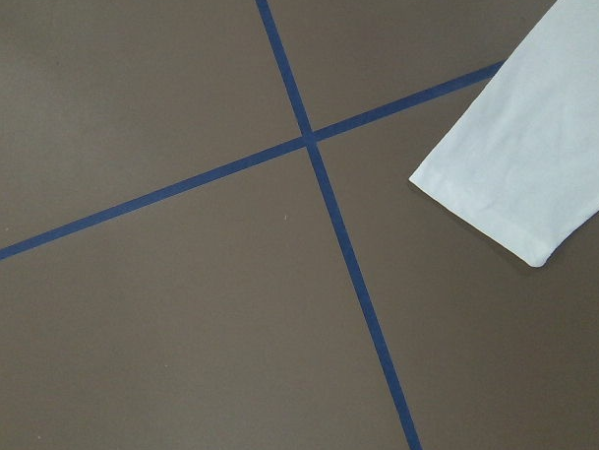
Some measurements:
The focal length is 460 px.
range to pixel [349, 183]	40.5 cm.
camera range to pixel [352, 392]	39.9 cm.
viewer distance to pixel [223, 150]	42.3 cm.
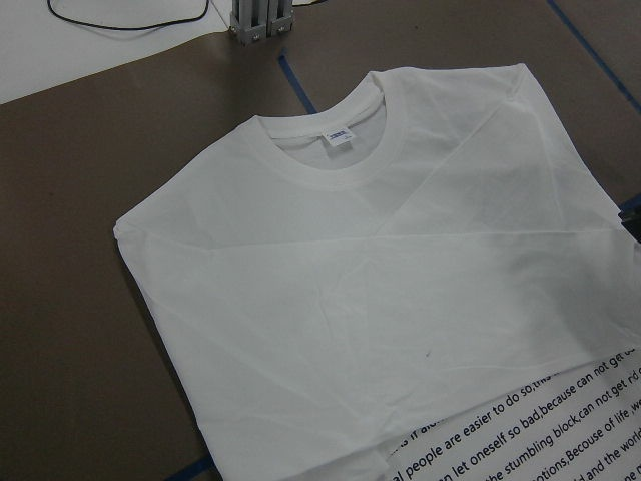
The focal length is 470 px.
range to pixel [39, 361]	39.2 cm.
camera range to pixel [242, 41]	53.2 cm.
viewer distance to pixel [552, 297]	48.5 cm.
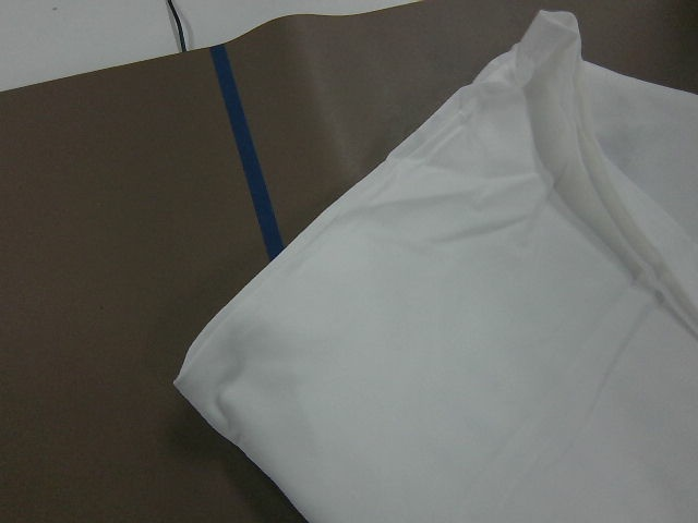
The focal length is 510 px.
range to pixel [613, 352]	27.9 cm.
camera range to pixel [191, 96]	32.4 cm.
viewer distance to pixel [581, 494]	25.5 cm.
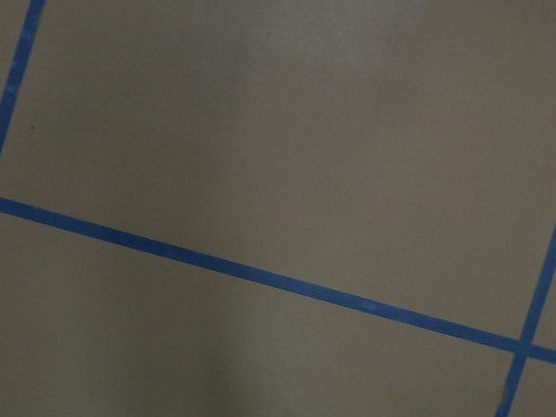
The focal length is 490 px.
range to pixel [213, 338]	35.3 cm.
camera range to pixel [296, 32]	34.0 cm.
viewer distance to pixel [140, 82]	33.7 cm.
